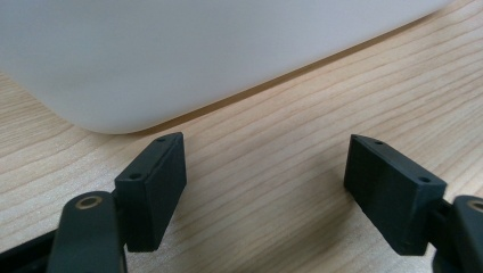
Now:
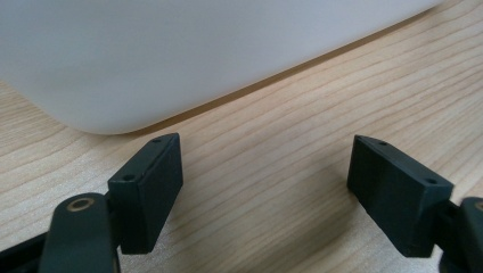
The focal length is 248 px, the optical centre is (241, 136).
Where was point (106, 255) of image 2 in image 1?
[114, 253]
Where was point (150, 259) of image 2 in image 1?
[155, 258]
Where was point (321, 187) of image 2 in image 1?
[326, 188]
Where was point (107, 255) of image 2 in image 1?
[114, 253]
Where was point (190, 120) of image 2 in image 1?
[195, 120]
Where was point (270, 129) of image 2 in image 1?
[275, 130]
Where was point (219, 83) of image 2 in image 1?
[224, 84]
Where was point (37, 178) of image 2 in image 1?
[43, 176]
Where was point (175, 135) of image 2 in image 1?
[179, 135]
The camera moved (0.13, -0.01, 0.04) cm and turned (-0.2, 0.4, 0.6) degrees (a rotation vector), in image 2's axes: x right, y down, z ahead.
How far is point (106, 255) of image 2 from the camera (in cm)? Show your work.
Match in image 1: (114, 253)
Lens distortion: small
Corrected for the turn = (114, 253) rotated by (0.2, -0.4, -0.6) degrees = (113, 254)
Shift in x = 113 − 106 = 7 px, too small to triangulate
Estimated depth ≈ 4.6 cm
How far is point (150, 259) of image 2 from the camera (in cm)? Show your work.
Match in image 1: (155, 258)
Lens distortion: small
Corrected for the turn = (155, 258) rotated by (0.2, -0.4, -0.6) degrees = (154, 258)
Shift in x = 154 − 150 = 4 px, too small to triangulate
Estimated depth ≈ 9.3 cm
